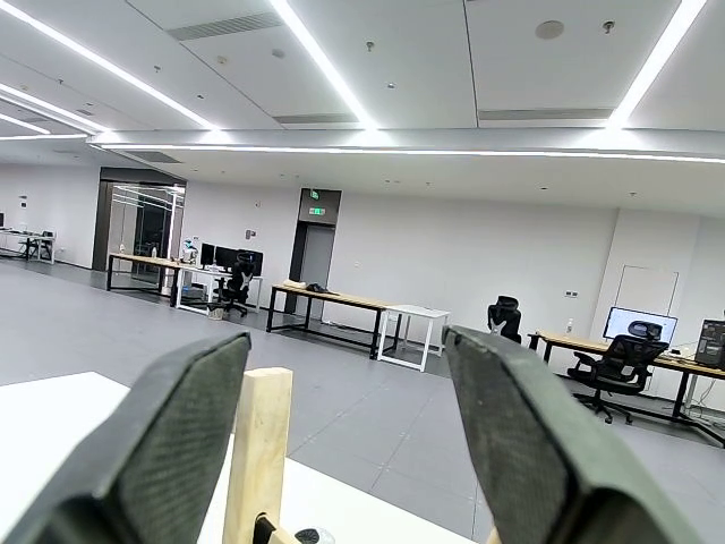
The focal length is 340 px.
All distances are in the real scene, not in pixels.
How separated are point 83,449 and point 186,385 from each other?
0.018 metres

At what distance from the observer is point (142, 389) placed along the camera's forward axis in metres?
0.067

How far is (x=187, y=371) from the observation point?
0.225 feet

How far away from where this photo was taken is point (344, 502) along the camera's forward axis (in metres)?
0.407

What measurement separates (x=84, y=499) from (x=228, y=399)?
0.037 metres

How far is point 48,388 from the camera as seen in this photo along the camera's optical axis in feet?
1.889

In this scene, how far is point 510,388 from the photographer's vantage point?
0.216 ft

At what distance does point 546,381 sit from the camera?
0.212 ft

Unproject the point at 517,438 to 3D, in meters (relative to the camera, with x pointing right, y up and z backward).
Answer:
(0.030, -0.025, -0.064)

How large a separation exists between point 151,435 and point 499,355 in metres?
0.066

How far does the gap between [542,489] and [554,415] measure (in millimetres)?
13

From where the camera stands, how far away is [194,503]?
69 mm

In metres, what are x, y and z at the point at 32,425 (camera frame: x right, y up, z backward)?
(-0.444, -0.167, -0.466)

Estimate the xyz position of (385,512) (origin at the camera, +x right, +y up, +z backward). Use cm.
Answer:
(3.4, -24.1, -39.7)

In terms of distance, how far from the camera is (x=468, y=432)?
0.273 feet

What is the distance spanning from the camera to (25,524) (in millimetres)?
47
